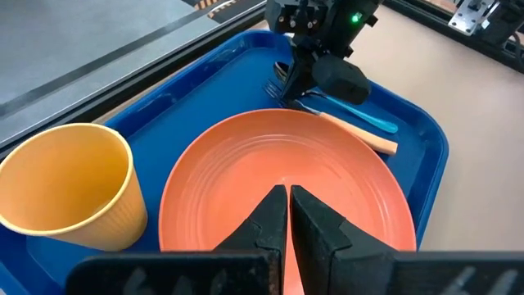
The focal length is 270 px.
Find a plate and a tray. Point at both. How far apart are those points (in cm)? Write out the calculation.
Plate: at (270, 147), depth ≈ 36.2 cm
Tray: at (214, 91), depth ≈ 40.1 cm
Gap in the image plane ≈ 12.0 cm
Depth gap = 40.1 - 36.2 = 3.9 cm
Total distance = √(gap in the image plane² + depth gap²) = √(12.0² + 3.9²) = 12.6 cm
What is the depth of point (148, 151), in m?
0.34
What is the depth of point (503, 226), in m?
0.35
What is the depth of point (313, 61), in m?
0.33
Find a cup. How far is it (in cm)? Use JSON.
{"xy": [71, 201], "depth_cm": 24.0}
